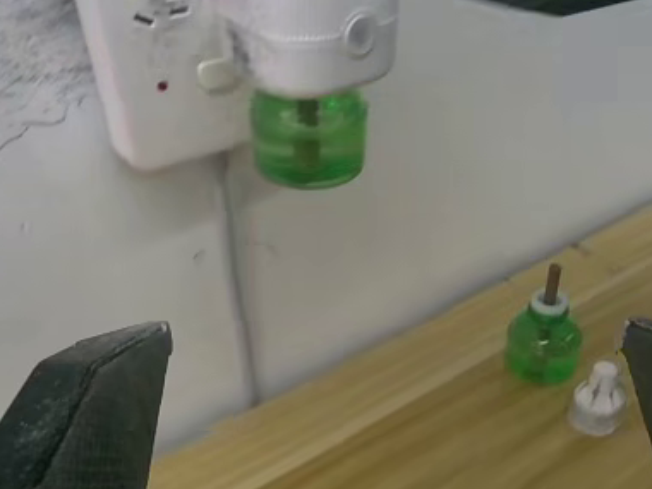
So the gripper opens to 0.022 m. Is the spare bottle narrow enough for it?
No.
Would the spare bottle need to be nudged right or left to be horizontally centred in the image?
left
